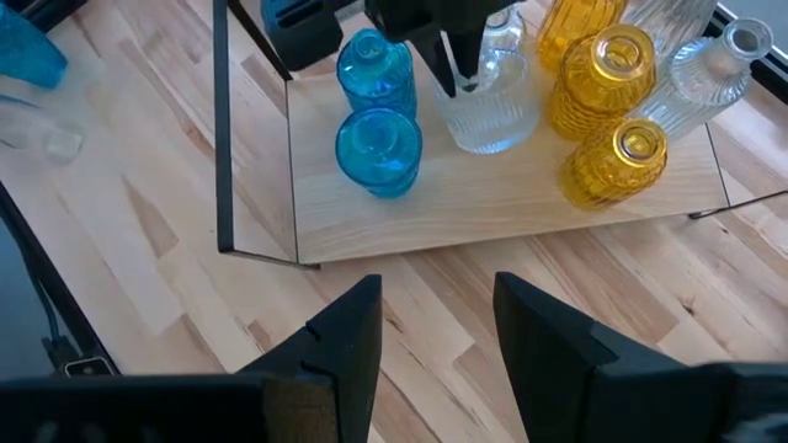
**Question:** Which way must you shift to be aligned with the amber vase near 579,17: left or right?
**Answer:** Going by the photo, right.

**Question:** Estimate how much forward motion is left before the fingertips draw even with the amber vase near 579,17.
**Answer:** Around 274 mm forward.

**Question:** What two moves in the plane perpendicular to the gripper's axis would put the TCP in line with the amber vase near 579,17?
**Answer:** You'd move 136 mm right and 99 mm up.

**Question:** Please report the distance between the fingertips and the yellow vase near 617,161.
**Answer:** The gap is 238 mm.

